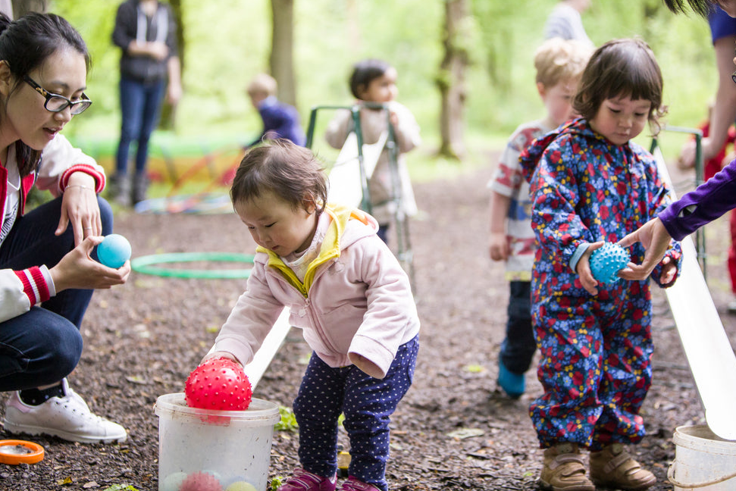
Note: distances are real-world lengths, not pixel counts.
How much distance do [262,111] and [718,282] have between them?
470cm

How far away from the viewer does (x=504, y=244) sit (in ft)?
11.7

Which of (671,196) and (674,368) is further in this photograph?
(674,368)

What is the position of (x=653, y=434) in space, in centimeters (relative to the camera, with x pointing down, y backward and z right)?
(79, -337, 119)

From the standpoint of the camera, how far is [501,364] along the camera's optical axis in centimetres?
378

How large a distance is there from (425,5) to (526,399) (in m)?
19.9

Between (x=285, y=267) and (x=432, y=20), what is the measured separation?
2251 cm

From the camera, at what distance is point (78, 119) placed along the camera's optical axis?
33.6 ft

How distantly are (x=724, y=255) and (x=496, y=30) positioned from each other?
548 inches

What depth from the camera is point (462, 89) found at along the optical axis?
1463cm

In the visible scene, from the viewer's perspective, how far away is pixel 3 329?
2444mm

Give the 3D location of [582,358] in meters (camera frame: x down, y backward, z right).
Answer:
(0.38, -2.71, 0.72)

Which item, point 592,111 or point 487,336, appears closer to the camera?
point 592,111

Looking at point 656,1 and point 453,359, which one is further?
point 656,1

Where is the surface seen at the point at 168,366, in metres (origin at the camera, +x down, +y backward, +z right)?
(0.58, -3.88, -0.96)

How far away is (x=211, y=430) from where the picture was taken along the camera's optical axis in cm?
217

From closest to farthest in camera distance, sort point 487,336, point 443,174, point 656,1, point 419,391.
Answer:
point 419,391, point 487,336, point 443,174, point 656,1

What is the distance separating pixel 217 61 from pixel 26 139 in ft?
76.8

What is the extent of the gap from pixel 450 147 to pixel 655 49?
16.8ft

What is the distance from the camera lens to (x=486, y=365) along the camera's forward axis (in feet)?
14.4

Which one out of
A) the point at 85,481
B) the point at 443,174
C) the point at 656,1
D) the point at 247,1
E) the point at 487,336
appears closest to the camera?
the point at 85,481

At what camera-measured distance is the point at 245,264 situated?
22.2ft

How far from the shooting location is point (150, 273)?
577 centimetres
